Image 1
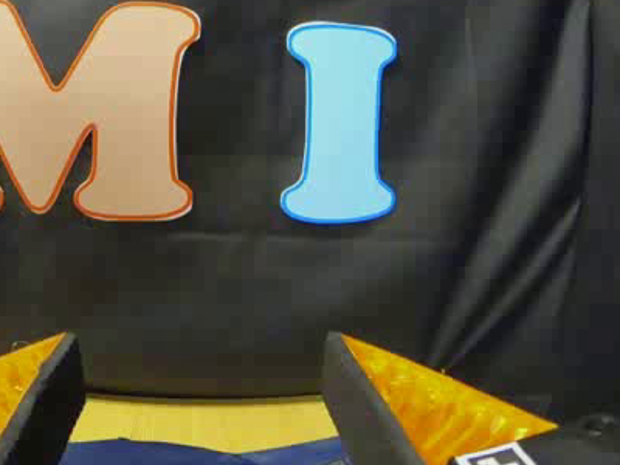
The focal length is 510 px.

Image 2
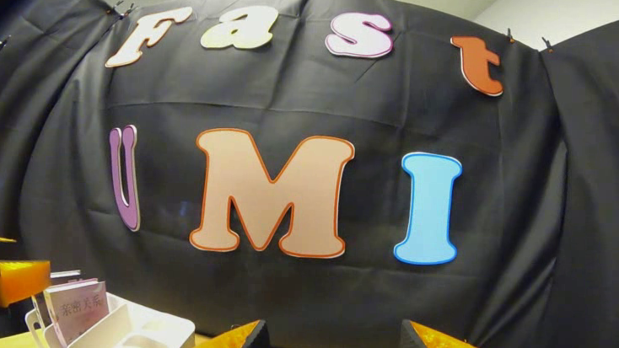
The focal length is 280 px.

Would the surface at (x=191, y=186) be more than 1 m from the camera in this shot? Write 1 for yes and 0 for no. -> 0
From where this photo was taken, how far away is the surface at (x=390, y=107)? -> Around 0.654 m.
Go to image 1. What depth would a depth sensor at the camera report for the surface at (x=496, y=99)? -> 0.738 m or so.
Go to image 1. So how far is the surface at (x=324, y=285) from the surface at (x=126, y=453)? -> That's roughly 0.361 m.
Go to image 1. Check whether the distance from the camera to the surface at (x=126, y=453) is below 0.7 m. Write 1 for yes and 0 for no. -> 1
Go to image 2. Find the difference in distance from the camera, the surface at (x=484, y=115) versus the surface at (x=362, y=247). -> That's about 0.097 m.
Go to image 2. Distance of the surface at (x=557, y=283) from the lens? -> Close to 0.467 m.
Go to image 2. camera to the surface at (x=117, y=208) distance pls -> 0.588 m, roughly.
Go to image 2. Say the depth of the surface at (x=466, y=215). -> Looks like 0.597 m.
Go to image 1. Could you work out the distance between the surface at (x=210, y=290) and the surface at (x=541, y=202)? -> roughly 0.540 m
